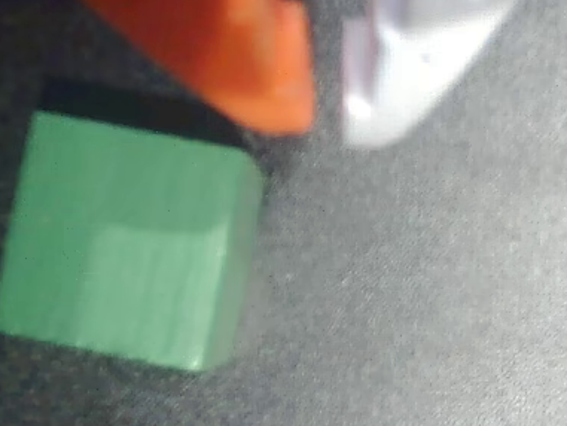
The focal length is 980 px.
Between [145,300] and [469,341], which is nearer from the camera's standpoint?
[145,300]

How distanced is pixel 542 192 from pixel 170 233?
62mm

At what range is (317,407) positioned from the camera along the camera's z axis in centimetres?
15.7

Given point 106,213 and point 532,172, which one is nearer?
point 106,213

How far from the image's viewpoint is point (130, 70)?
16.8cm

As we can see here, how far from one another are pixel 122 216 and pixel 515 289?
0.210 feet

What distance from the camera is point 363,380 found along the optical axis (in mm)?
157

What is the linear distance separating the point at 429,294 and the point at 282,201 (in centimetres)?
2.9

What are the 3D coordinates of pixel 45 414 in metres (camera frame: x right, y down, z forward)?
(-0.040, 0.034, 0.163)

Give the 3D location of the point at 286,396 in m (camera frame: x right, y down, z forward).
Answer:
(0.000, 0.030, 0.158)

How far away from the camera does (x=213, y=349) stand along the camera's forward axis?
139 mm

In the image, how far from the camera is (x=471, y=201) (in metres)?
0.158

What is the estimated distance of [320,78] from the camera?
0.164 meters

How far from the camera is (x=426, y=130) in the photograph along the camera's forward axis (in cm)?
16.0

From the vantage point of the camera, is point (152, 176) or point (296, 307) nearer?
point (152, 176)

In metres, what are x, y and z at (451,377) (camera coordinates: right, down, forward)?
(0.027, 0.026, 0.155)

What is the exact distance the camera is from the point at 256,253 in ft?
0.530

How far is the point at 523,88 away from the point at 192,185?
0.197 feet

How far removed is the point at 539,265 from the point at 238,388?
0.173 feet

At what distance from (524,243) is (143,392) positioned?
0.067 metres

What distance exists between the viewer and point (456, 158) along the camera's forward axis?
0.159 metres
